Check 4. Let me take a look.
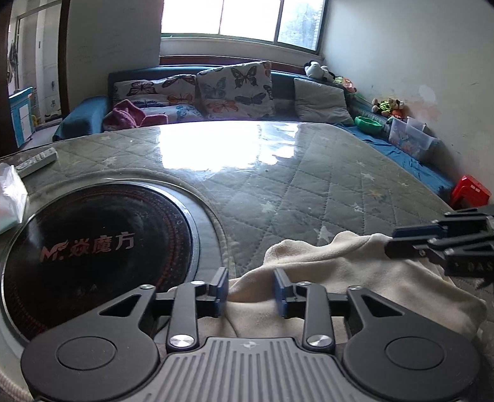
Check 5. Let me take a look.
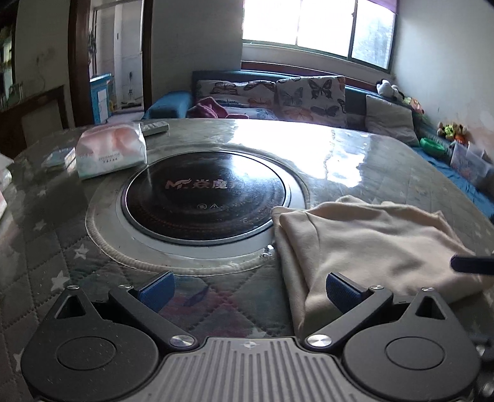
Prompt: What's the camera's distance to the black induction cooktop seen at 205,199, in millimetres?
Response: Maybe 304 mm.

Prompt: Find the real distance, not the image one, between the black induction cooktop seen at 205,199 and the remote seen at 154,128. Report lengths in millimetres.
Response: Estimated: 292 mm.

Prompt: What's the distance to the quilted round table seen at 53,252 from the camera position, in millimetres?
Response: Depth: 197 mm.

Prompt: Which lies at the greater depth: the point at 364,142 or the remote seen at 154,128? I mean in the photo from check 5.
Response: The point at 364,142 is farther.

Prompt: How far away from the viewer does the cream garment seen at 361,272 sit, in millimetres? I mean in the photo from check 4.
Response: Roughly 173 mm.

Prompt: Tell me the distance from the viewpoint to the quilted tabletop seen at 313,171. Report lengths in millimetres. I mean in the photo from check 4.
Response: About 376 mm.

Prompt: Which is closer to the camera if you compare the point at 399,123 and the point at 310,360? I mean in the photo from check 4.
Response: Closer: the point at 310,360

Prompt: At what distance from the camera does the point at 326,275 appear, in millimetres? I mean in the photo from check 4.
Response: The camera is 166 mm from the point at 326,275.

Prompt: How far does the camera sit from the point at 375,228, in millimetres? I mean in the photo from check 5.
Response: The camera is 238 mm from the point at 375,228.

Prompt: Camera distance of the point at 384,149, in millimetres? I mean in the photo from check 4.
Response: 1619 mm, roughly.

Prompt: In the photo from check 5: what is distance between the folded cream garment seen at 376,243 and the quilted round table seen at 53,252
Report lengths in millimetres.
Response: Around 354 mm, point to point.

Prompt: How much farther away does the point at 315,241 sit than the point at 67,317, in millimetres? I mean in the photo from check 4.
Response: My estimate is 106 mm.

